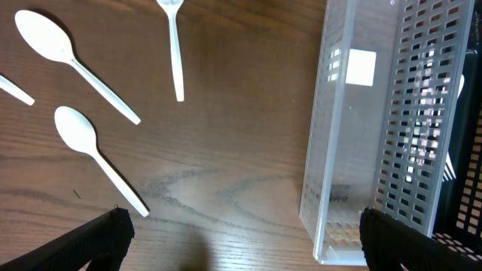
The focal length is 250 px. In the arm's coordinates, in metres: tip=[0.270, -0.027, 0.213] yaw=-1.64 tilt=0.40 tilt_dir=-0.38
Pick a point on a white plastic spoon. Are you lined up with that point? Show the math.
White plastic spoon: at (7, 86)
Where the gripper would land: (219, 149)
Gap right in the picture ≈ -0.245 m
Gap up in the picture ≈ 0.075 m
Picture right, in the arm's axes = (cos(yaw), sin(yaw)) = (cos(-1.64), sin(-1.64)) = (-0.069, -0.998)
Picture up, in the arm's axes = (-sin(yaw), cos(yaw)) = (0.998, -0.069)
Move = gap right · picture right + gap up · picture up = -0.245 · (-0.069, -0.998) + 0.075 · (0.998, -0.069) = (0.092, 0.239) m
New position = tip + move = (0.270, -0.027) + (0.092, 0.239) = (0.362, 0.212) m
Length of the move = √(0.092² + 0.239²) = 0.256 m
Lined up (within 0.02 m)? 0.256 ≥ 0.02, so no
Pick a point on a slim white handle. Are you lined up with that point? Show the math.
Slim white handle: at (99, 86)
Where the gripper would land: (219, 149)
Gap right in the picture ≈ -0.144 m
Gap up in the picture ≈ 0.077 m
Picture right, in the arm's axes = (cos(yaw), sin(yaw)) = (cos(-1.64), sin(-1.64)) = (-0.069, -0.998)
Picture up, in the arm's axes = (-sin(yaw), cos(yaw)) = (0.998, -0.069)
Move = gap right · picture right + gap up · picture up = -0.144 · (-0.069, -0.998) + 0.077 · (0.998, -0.069) = (0.087, 0.138) m
New position = tip + move = (0.270, -0.027) + (0.087, 0.138) = (0.357, 0.111) m
Length of the move = √(0.087² + 0.138²) = 0.163 m
Lined up (within 0.02 m)? 0.163 ≥ 0.02, so no
